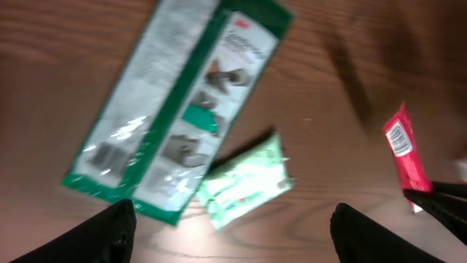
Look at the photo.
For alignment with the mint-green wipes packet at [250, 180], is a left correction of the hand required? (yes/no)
no

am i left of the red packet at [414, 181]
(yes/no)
yes

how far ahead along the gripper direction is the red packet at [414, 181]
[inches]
4.8 inches

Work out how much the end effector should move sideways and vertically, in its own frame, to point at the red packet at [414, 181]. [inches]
right: 7.2 inches, down: 3.1 inches

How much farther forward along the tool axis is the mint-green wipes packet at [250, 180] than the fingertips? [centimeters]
17.2 centimeters

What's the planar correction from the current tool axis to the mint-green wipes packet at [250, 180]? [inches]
right: 0.7 inches, down: 4.5 inches

